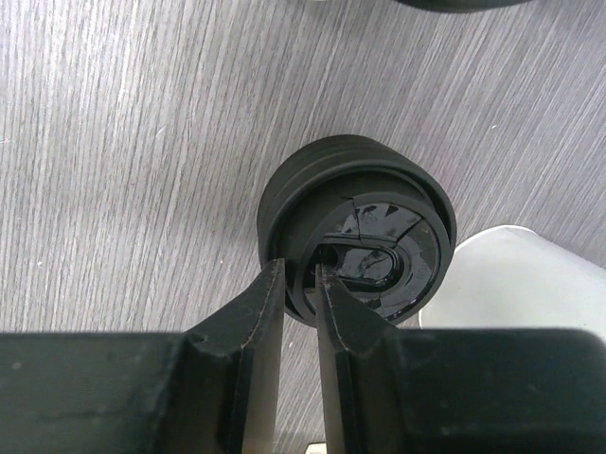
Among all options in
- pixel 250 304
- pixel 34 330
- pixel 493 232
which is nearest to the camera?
pixel 250 304

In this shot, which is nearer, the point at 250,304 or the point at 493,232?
the point at 250,304

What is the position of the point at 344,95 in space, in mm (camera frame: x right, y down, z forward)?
(19, -63, 176)

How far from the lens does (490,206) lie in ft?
0.757

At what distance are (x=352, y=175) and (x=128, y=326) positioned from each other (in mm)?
143

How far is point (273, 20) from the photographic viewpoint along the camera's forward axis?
15.4 centimetres

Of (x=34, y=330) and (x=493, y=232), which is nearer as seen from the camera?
(x=34, y=330)

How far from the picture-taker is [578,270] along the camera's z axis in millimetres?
193

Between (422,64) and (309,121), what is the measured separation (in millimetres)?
63

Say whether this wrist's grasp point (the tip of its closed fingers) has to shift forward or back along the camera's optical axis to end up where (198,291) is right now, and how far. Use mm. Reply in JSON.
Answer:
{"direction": "forward", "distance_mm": 49}

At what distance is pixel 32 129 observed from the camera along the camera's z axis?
14.6 cm

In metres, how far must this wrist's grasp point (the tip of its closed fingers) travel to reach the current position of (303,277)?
0.004

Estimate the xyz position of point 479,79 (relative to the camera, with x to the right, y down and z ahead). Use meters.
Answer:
(0.092, -0.077, 0.193)

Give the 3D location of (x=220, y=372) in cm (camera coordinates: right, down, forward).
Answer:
(-1.1, 1.9, 4.7)

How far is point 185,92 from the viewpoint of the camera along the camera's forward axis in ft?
0.513

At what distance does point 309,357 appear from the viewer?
24.1 centimetres

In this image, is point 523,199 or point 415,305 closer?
point 415,305

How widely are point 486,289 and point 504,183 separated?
0.068 meters

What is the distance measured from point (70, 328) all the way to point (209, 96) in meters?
0.135

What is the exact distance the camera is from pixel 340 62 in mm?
169

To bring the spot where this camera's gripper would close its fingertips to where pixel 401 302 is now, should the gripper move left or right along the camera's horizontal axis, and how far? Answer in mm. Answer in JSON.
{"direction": "right", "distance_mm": 44}

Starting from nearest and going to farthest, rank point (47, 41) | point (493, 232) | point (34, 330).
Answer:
1. point (47, 41)
2. point (34, 330)
3. point (493, 232)

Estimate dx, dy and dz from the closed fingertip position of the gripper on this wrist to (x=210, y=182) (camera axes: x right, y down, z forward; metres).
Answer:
(-0.042, -0.039, 0.026)

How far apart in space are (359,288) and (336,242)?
2.4 cm

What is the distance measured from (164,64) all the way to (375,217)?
10.5cm

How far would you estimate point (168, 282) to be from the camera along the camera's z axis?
0.625 ft

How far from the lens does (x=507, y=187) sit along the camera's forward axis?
228mm
